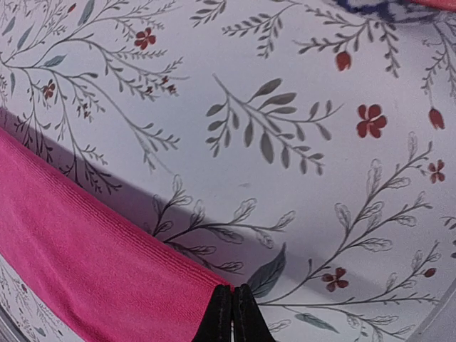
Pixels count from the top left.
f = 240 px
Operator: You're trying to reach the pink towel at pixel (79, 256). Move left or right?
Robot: That's left.
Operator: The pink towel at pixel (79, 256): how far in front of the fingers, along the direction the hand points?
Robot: Approximately 3.0 cm.
